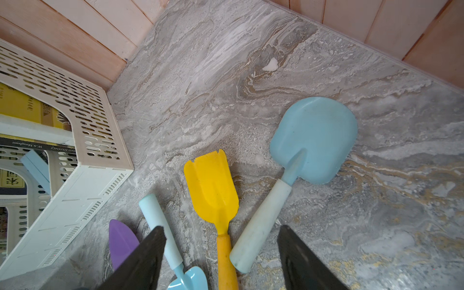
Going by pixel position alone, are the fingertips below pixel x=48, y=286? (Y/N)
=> N.
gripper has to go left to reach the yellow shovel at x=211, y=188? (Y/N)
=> Y.
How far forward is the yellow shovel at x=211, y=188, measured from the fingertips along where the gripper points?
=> About 4.6 in.
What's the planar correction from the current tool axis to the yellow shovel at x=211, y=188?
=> Left: 0.7 in and down: 2.8 in.
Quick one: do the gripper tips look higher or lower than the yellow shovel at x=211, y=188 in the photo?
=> Lower.
